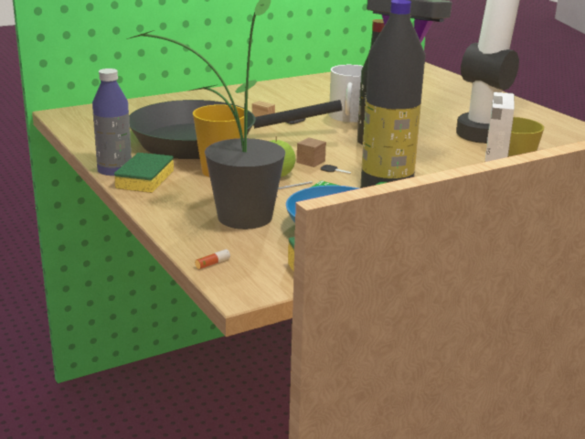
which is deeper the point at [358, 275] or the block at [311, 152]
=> the block at [311, 152]
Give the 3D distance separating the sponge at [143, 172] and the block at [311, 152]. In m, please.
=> ~0.30 m
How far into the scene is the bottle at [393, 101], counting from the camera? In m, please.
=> ~1.31 m
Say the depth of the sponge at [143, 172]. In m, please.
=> ~1.39 m
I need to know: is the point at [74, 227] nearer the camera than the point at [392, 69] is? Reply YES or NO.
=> NO
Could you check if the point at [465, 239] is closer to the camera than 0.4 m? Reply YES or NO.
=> NO
